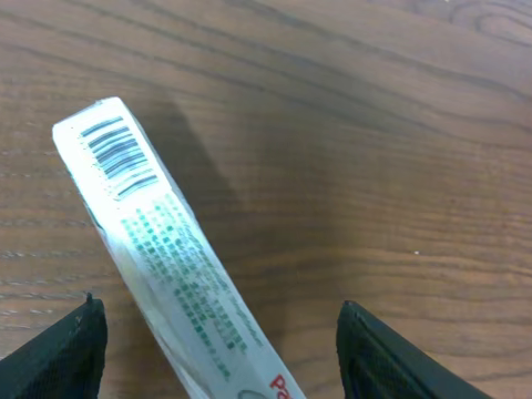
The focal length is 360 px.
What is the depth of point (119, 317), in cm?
14.0
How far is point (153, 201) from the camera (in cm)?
10.6
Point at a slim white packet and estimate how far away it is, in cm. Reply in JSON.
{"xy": [223, 358], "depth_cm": 9.7}
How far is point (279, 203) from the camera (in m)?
0.171
